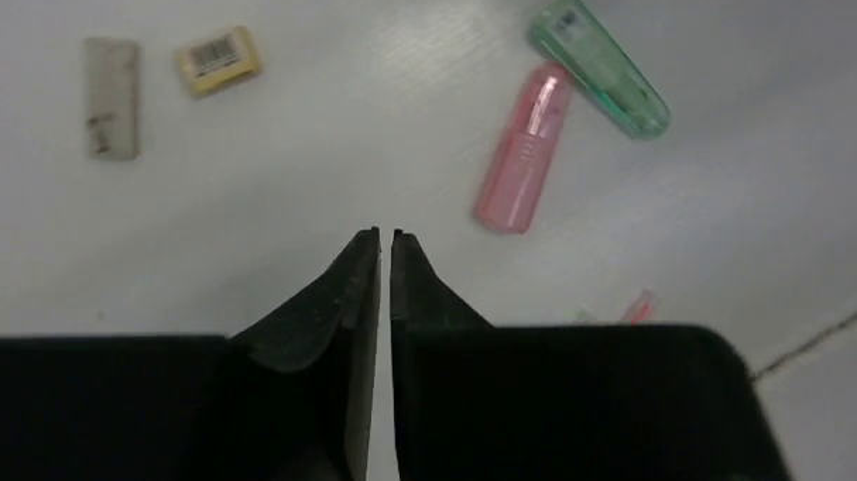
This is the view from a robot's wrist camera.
If the camera were rotated 180 degrees about its viewing axis, would the pink marker near (513, 186) appear to the right of the gripper?
no
If this photo were placed immediately to the left of another photo, would the green marker near (566, 31) be closer to the join than to this photo's outer edge?
yes
Relative to the pink marker near (513, 186), which way, right or left in the camera view, is the gripper's sideways misalignment?
left
